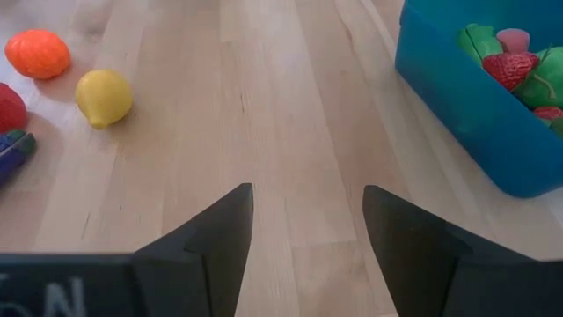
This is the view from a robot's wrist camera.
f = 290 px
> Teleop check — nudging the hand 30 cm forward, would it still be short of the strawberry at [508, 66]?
no
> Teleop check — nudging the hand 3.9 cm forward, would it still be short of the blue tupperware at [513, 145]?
yes
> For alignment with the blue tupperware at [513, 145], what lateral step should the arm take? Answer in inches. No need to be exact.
right by 6 in
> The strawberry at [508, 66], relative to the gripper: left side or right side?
right
